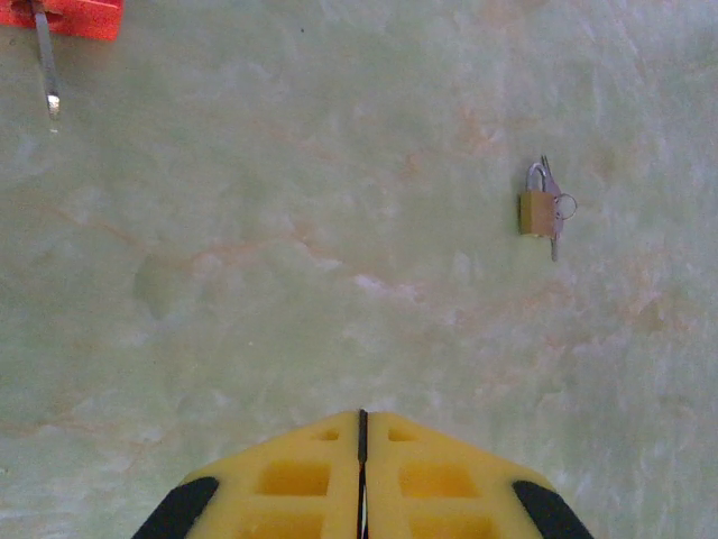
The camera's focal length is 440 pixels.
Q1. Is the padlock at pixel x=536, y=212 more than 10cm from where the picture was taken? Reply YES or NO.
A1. YES

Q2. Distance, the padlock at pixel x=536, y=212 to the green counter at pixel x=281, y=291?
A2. 15.8cm

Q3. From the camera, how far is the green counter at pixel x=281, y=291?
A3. 16.5cm

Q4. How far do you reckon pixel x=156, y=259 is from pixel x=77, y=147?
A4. 3.9cm

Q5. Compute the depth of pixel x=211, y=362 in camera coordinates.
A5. 14.9cm

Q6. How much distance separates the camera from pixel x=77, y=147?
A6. 12.8cm

